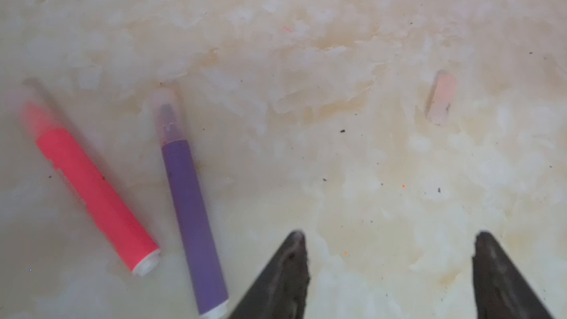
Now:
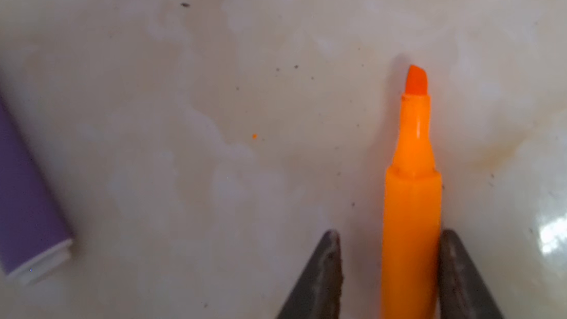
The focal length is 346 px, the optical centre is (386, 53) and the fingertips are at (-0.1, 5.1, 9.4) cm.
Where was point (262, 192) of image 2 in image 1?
[343, 283]
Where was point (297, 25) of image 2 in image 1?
[375, 202]
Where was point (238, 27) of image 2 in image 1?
[347, 196]
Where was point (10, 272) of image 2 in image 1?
[202, 314]
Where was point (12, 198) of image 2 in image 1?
[209, 268]
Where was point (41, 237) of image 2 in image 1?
[219, 296]
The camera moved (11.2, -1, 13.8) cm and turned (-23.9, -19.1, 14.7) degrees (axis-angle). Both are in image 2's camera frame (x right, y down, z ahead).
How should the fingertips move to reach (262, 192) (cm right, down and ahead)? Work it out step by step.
In image 1: (343, 283)
Lens distortion: small
Without the rotation = (343, 283) rotated by (23.9, 19.1, -14.7) degrees = (493, 106)
Disparity in x = 493 - 262 = 231 px
Pixels from centre = 493 - 386 = 107 px
Depth = (focal length * move right - pixels from centre * move ahead) / disparity = (346 * 11.2 - 107 * 13.8) / 231 = (3875.2 - 1476.6) / 231 = 2398.6 / 231 = 10.4 cm
Right of the camera: about -3.7 cm
Down from the camera: about 3.9 cm
Offset = (right, down, depth) - fingertips = (-3.7, 3.9, 10.4) - (-0.1, 5.1, 9.4) = (-3.6, -1.2, 1.0) cm
If I closed now, would that point be between the fingertips? maybe
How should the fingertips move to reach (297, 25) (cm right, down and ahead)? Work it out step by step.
In image 1: (375, 202)
Lens distortion: small
Without the rotation = (375, 202) rotated by (23.9, 19.1, -14.7) degrees = (510, 37)
Disparity in x = 510 - 297 = 213 px
Pixels from centre = 510 - 386 = 124 px
Depth = (focal length * move right - pixels from centre * move ahead) / disparity = (346 * 11.2 - 124 * 13.8) / 213 = (3875.2 - 1711.2) / 213 = 2164 / 213 = 10.2 cm
Right of the camera = (x - centre x) * depth / focal length = (297 - 386) * 10.2 / 346 = -2.6 cm
Down from the camera = (y - centre y) * depth / focal length = (25 - 53) * 10.2 / 346 = -0.8 cm
Offset = (right, down, depth) - fingertips = (-2.6, -0.8, 10.2) - (-0.1, 5.1, 9.4) = (-2.5, -5.9, 0.8) cm
If I closed now, would that point be between the fingertips? no
